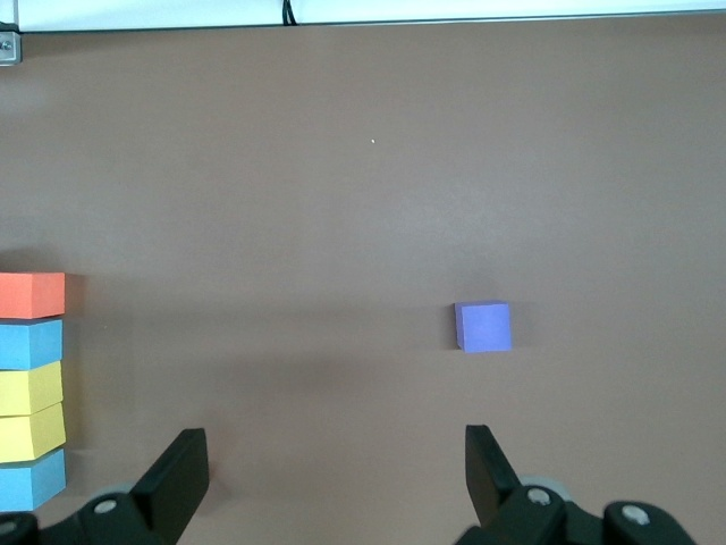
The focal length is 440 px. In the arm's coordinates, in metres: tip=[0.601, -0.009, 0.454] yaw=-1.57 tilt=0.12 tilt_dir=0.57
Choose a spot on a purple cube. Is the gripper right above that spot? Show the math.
Purple cube: at (482, 320)
Where the gripper would land: (376, 310)
Error right in the image: about 0.137 m
Error up in the image: about -0.010 m
Image right, in the arm's axes = (cos(yaw), sin(yaw)) = (cos(-1.57), sin(-1.57)) = (0.001, -1.000)
Image up, in the arm's axes = (-sin(yaw), cos(yaw)) = (1.000, 0.001)
Move = error right * image right + error up * image up = 0.137 * (0.001, -1.000) + (-0.010) * (1.000, 0.001) = (-0.010, -0.137) m
Target = tip + move = (0.601, -0.009) + (-0.010, -0.137) = (0.591, -0.146) m
Distance to move = sqrt((-0.010)^2 + (-0.137)^2) = 0.137 m
Lined up (within 0.02 m)? 0.137 >= 0.02, so no
